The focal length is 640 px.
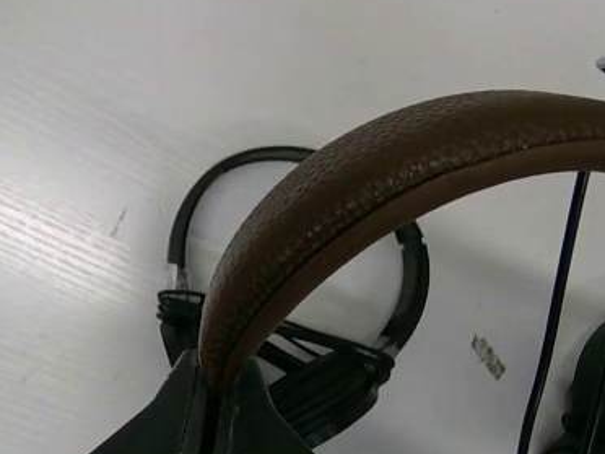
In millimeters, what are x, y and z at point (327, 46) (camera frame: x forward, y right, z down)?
(389, 14, -105)

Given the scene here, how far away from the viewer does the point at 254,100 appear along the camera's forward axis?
0.377m

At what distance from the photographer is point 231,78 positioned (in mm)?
375

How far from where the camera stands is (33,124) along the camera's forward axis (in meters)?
0.349

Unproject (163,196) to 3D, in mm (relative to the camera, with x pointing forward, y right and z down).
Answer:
(362, -79, -17)

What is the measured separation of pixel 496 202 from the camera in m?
0.408

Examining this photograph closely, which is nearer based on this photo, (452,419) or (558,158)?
(558,158)

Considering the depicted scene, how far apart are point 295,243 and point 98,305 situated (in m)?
0.269

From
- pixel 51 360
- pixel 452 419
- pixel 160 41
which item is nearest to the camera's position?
pixel 51 360

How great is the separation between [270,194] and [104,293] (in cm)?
25.5

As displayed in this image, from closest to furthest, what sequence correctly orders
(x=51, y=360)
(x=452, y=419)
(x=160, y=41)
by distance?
(x=51, y=360), (x=160, y=41), (x=452, y=419)

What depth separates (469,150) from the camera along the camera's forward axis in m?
0.108

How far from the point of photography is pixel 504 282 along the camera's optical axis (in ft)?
1.333

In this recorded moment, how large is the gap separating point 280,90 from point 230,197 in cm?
6.9

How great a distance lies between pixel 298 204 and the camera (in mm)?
113

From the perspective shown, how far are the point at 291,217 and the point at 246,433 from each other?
0.128ft

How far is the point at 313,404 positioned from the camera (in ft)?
1.007

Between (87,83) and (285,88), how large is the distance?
11.3 centimetres

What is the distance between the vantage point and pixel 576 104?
0.113m

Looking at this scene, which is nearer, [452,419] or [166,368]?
[166,368]

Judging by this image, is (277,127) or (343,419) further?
(277,127)

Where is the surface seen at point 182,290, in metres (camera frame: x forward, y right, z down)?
(0.333, -0.063, 0.034)
